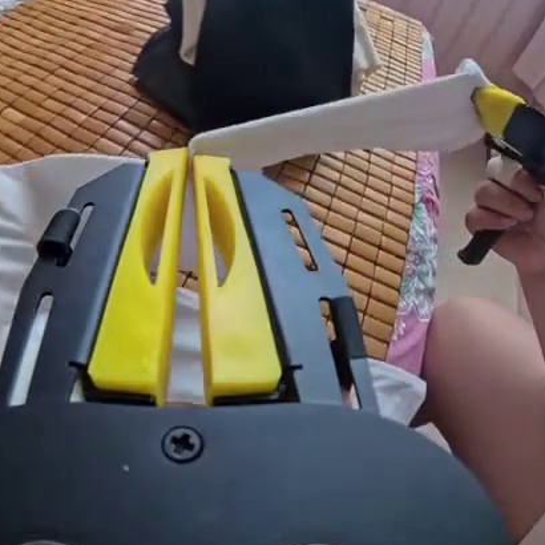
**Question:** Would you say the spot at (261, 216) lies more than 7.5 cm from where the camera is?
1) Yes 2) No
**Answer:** 1

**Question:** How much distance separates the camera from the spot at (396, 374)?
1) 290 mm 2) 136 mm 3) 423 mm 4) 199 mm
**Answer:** 3

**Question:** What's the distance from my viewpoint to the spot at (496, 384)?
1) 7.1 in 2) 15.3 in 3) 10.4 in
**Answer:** 2

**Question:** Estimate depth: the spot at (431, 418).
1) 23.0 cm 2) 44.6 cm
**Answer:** 2

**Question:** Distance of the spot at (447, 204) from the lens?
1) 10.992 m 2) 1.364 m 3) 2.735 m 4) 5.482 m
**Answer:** 2

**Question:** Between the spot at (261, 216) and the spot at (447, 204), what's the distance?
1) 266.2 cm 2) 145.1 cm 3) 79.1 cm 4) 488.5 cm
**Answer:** 2

